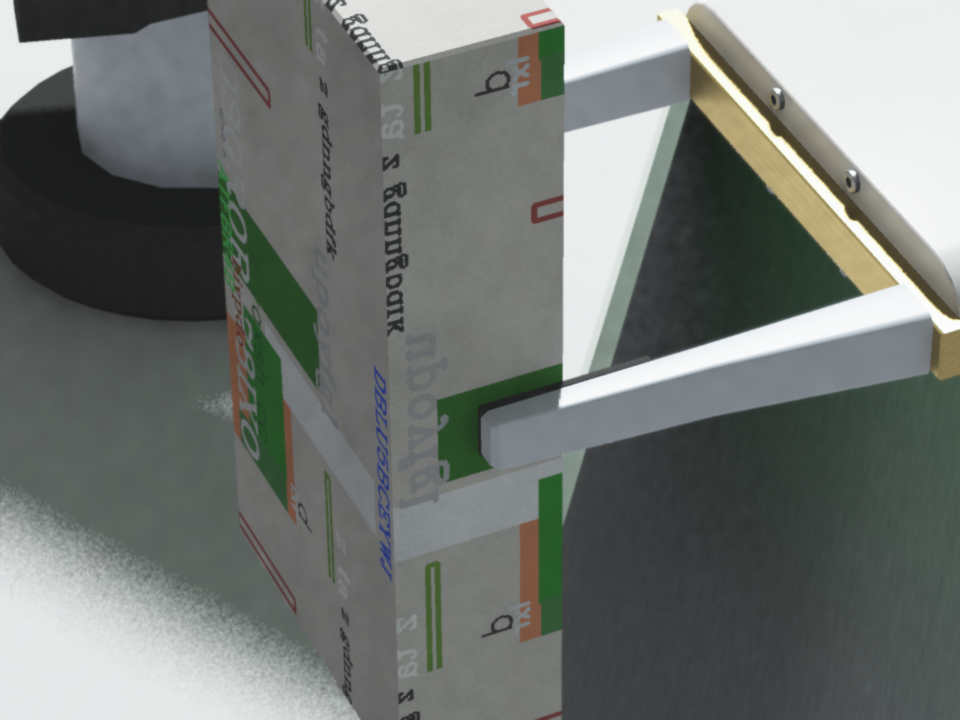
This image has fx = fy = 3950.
Camera-to-point at x=135, y=305 range? Reply in plain English.

From the lens, the point at x=135, y=305 is about 4.2ft away.

Camera-to-point at x=86, y=17 range? Reply in plain English.

The z-distance from the camera to the point at x=86, y=17 is 4.1ft.

Is the point at x=115, y=308 less than 9.9ft away from where the picture was taken?

Yes

is the camera less than 10ft away from the point at x=622, y=343

Yes

